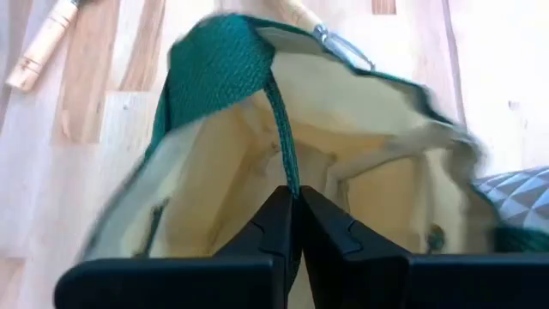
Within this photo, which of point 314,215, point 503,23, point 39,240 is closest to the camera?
point 314,215

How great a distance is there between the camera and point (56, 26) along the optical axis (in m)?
0.247

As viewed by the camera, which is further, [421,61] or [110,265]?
[421,61]

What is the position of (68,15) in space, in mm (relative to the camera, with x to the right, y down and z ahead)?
(-187, -127, 252)

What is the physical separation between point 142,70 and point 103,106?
4.6 centimetres

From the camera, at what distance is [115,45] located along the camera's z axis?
0.837 ft

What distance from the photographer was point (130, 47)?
0.254 meters

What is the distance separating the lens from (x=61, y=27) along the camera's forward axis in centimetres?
25.0

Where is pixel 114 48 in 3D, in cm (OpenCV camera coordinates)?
(-14.5, -9.7, 25.5)

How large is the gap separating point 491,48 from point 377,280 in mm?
292

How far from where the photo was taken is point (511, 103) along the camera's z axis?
9.27 inches

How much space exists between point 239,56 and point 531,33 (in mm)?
295

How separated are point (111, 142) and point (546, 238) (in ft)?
0.903

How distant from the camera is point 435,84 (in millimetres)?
241

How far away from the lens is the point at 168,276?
0.109 feet

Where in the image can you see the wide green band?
[220, 69]

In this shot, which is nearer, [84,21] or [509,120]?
[509,120]

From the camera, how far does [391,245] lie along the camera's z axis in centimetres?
6.3
